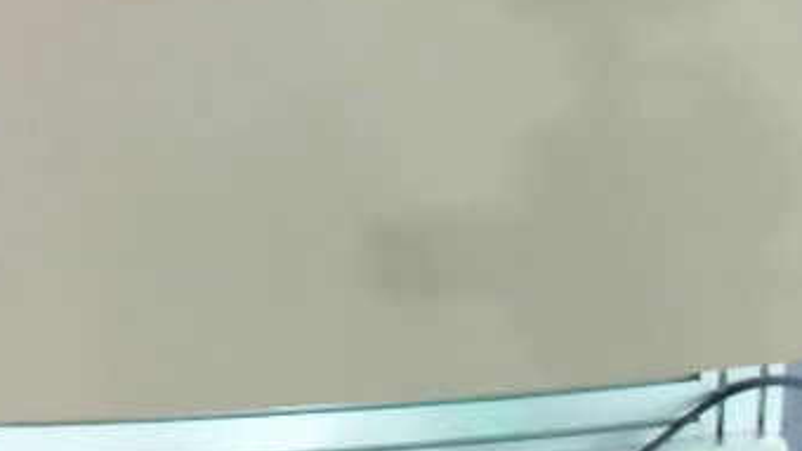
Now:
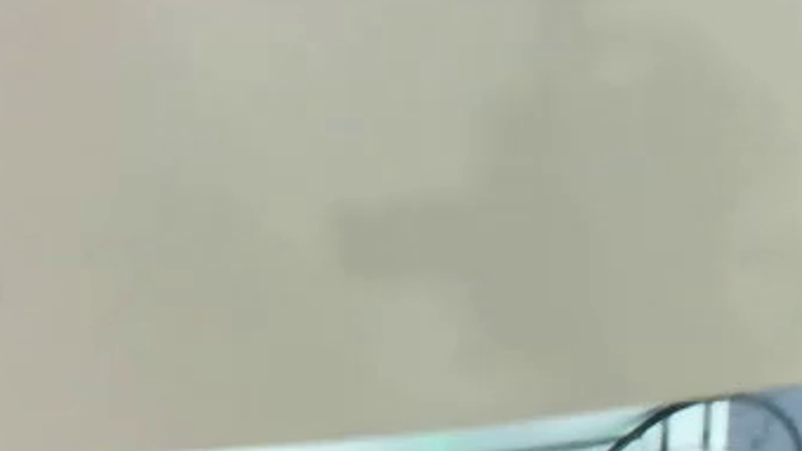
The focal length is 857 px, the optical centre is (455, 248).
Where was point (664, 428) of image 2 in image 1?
[719, 412]
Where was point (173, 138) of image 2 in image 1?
[256, 90]
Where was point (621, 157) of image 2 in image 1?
[687, 119]
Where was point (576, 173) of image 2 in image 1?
[644, 134]
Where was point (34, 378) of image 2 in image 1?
[106, 328]
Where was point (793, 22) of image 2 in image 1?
out of view
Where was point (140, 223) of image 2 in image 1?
[221, 173]
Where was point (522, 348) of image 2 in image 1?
[589, 306]
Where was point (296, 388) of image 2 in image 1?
[367, 341]
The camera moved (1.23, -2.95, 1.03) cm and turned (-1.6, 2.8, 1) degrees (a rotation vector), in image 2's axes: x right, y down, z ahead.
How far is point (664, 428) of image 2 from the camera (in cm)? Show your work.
Match in image 1: (719, 412)
Lens distortion: too large to triangulate
Depth ~ 54.6 cm
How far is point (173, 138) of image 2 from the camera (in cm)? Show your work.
Match in image 1: (256, 90)
Lens distortion: too large to triangulate
Depth ~ 32.9 cm
